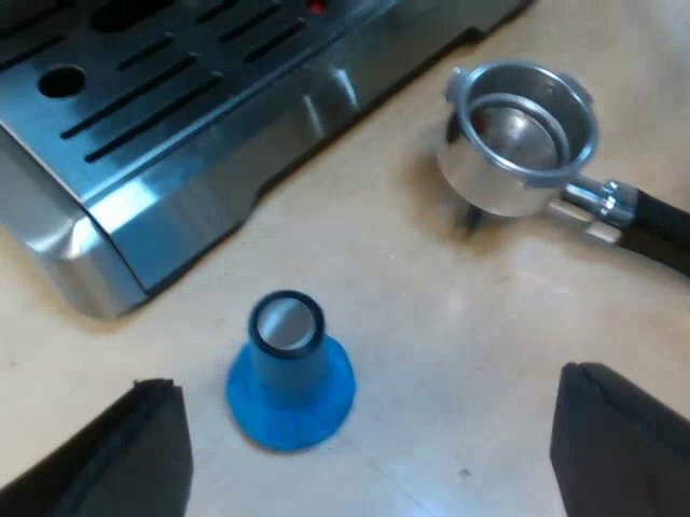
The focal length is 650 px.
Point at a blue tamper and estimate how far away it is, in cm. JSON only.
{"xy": [291, 379], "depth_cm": 21.4}
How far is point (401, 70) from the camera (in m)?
0.320
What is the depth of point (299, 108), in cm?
27.9
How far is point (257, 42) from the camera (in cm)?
28.4
